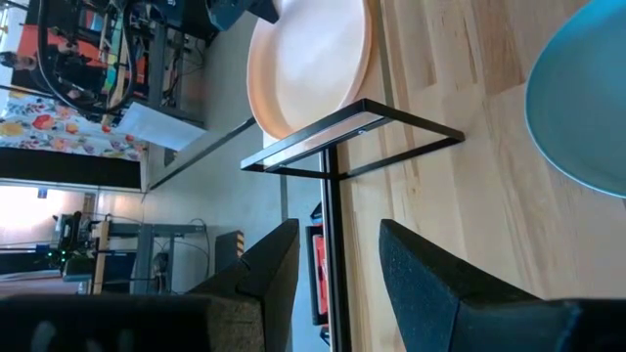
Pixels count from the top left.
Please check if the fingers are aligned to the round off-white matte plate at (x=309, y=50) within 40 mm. nope
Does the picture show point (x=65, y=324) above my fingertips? Nope.
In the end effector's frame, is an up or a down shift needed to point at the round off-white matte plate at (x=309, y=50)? The gripper should go up.
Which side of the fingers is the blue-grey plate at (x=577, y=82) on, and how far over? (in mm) Around 230 mm to the right.
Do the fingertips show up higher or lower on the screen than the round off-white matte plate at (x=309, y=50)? The fingertips are lower in the shot.
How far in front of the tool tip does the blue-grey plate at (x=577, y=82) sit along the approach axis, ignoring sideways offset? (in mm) The blue-grey plate at (x=577, y=82) is 205 mm ahead.
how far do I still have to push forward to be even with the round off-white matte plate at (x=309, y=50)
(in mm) Something like 293 mm.
